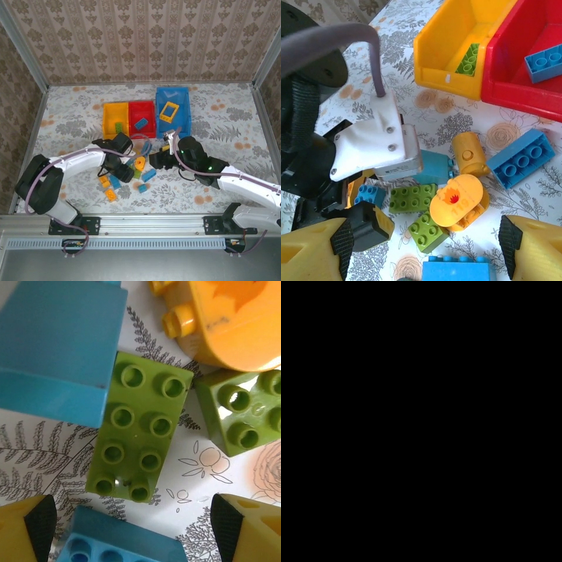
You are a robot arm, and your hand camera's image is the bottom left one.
<question>Which way, and how far, should the hand shift sideways to be centered on the green brick at (136, 433), in cm?</question>
<answer>0.1 cm to the right.</answer>
<question>Could you estimate how far the green brick at (136, 433) is from the camera?
1: 9.5 cm 2: 4.6 cm</question>
<answer>1</answer>
